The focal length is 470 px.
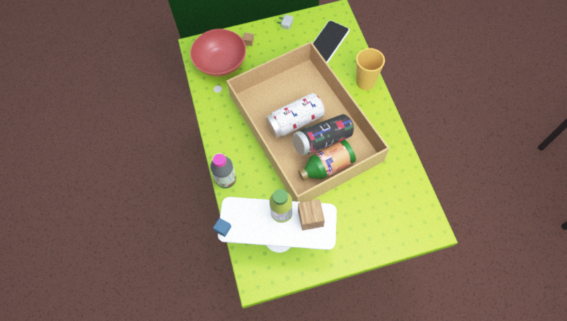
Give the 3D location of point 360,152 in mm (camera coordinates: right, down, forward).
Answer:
(202, -22, 1233)

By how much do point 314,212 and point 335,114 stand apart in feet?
1.27

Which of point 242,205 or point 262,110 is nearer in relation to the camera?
point 242,205

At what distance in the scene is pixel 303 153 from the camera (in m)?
1.13

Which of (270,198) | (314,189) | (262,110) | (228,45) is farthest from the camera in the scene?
(228,45)

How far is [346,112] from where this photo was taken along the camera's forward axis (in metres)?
1.28

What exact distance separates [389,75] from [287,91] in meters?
1.21

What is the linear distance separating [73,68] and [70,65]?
0.03m

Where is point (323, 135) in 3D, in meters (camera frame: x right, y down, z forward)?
(0.097, -0.060, 1.128)

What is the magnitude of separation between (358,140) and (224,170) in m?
0.37

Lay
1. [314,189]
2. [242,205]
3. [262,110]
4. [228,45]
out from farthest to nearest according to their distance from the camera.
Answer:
[228,45] > [262,110] > [314,189] > [242,205]

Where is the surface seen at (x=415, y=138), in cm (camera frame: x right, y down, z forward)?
(62.4, -10.3, 222.8)

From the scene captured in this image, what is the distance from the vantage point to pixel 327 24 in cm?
141.0

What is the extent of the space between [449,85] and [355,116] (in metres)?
1.30

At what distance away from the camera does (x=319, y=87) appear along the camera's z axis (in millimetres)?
1321

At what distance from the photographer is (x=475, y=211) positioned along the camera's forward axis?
81.40 inches

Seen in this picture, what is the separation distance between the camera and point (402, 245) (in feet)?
3.70

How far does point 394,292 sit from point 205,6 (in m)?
1.34

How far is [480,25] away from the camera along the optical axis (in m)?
2.51

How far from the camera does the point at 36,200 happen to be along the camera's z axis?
214.5 cm

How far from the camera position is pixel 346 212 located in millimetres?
1167

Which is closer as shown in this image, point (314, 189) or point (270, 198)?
point (270, 198)

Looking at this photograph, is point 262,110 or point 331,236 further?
point 262,110
